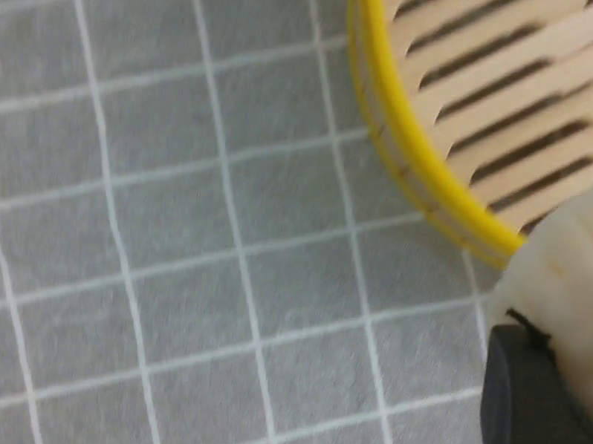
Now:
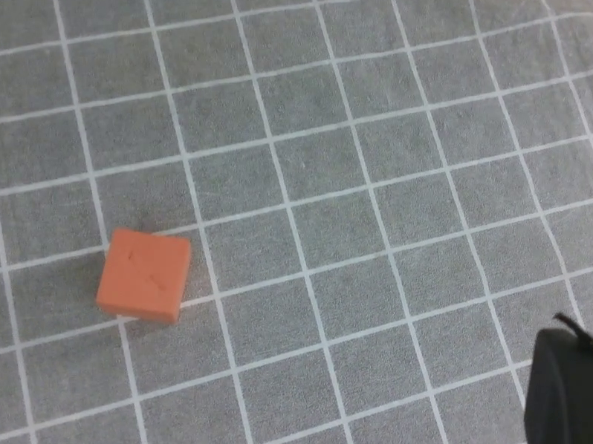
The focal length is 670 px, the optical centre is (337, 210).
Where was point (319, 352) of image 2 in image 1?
out of view
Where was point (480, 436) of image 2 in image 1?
out of view
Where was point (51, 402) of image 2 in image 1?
out of view
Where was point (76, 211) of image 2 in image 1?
out of view
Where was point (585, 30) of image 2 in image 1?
out of view
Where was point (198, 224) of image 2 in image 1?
out of view
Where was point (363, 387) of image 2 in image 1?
out of view
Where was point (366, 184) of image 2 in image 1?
out of view
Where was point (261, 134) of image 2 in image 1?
out of view
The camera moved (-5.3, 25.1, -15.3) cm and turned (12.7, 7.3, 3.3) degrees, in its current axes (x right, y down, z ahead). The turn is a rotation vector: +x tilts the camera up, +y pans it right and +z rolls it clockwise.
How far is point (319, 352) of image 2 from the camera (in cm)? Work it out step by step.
Match in image 1: out of view, so can't triangulate
Depth ≈ 35.4 cm
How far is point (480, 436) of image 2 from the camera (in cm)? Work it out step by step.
Match in image 1: out of view, so can't triangulate
Depth ≈ 35.7 cm
